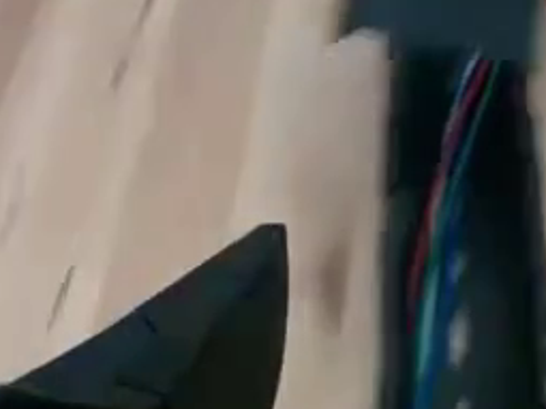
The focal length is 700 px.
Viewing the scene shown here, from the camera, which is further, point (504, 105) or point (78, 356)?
point (504, 105)

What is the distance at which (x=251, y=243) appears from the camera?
10.1 cm

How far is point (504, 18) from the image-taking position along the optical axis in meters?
0.266

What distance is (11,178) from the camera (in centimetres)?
27.9

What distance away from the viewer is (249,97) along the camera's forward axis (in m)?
0.274

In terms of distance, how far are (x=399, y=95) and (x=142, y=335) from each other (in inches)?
8.16

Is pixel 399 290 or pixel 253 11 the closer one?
pixel 399 290

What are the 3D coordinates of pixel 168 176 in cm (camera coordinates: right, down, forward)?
(-3.8, -1.1, 26.8)

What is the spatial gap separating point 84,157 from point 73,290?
51mm

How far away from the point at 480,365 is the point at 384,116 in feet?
0.318

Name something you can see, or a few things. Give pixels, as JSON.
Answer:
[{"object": "cables", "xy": [448, 215]}]

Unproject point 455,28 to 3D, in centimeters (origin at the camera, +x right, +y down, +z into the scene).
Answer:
(7.4, -7.1, 26.9)

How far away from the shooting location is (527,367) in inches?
8.72

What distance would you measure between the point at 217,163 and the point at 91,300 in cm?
6.5

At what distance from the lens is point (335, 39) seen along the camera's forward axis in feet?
0.907

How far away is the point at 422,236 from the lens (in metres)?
0.242

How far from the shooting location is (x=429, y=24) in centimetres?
27.1
